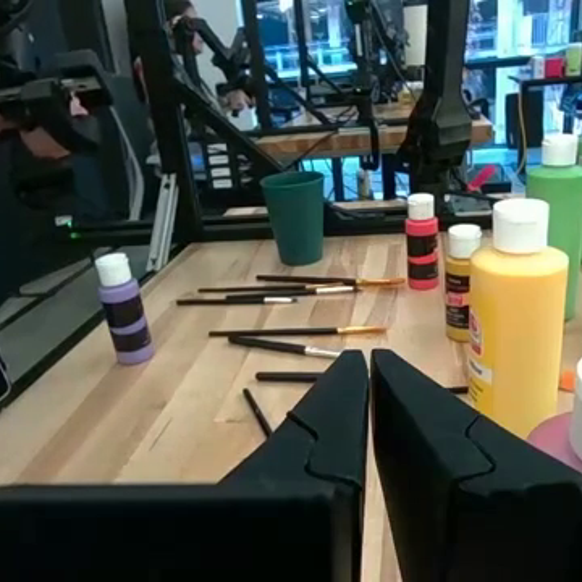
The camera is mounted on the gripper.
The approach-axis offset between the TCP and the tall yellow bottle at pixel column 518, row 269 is 5.9 inches.
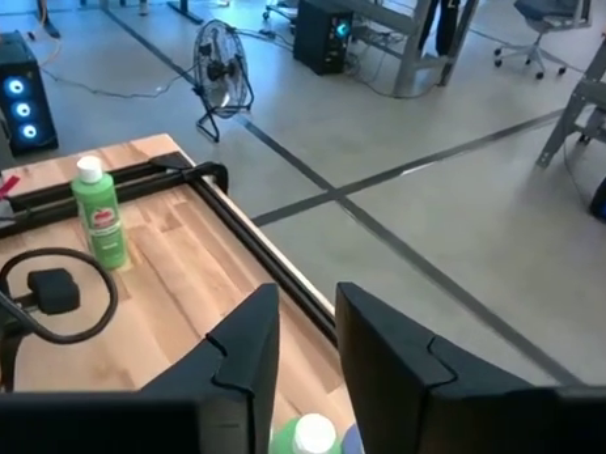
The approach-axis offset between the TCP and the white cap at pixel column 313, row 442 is 4.9 inches.
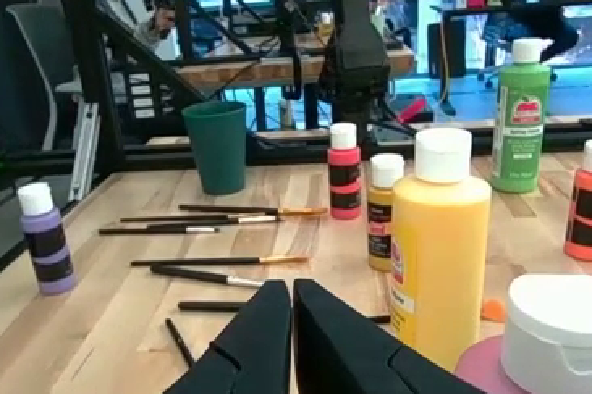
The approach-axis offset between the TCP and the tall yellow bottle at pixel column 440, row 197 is 5.9 inches.
